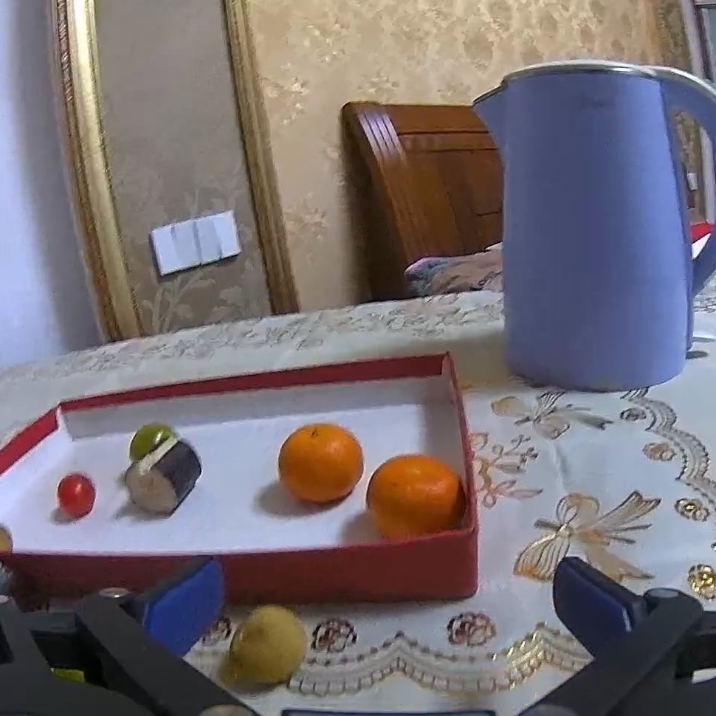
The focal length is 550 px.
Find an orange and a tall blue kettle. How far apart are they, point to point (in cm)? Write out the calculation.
Orange: pixel (319, 464), depth ≈ 27.0 cm
Tall blue kettle: pixel (602, 278), depth ≈ 34.5 cm
Offset across the image ≈ 21.6 cm
Depth offset = 34.5 - 27.0 = 7.5 cm
Straight-line distance = √(offset across the image² + depth offset²) = √(21.6² + 7.5²) = 22.9 cm
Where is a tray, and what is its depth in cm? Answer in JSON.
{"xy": [283, 551], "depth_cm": 20.1}
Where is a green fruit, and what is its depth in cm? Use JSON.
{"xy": [151, 435], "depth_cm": 32.5}
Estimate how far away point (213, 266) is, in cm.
103.8
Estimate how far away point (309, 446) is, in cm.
27.4
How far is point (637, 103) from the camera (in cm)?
29.8
